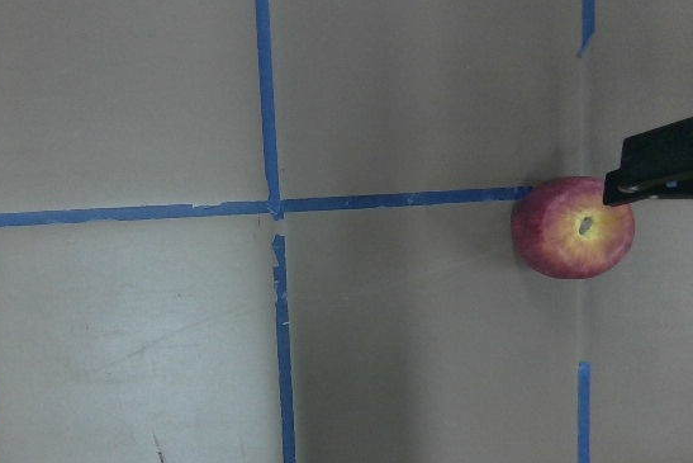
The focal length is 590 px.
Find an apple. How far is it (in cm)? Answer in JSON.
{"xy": [573, 236], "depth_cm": 39.4}
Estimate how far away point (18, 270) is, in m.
0.450
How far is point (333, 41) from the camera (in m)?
0.437
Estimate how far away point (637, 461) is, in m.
0.482
